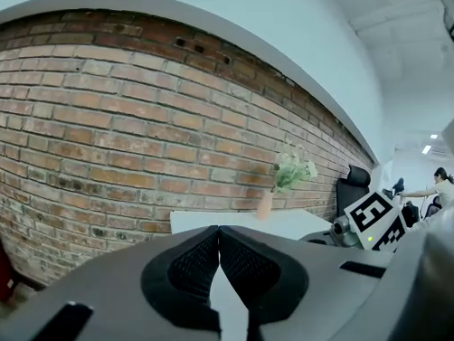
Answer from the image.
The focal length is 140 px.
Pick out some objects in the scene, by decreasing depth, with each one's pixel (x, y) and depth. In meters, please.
1. pink vase: [263, 211]; 0.545 m
2. white flower bouquet: [291, 166]; 0.502 m

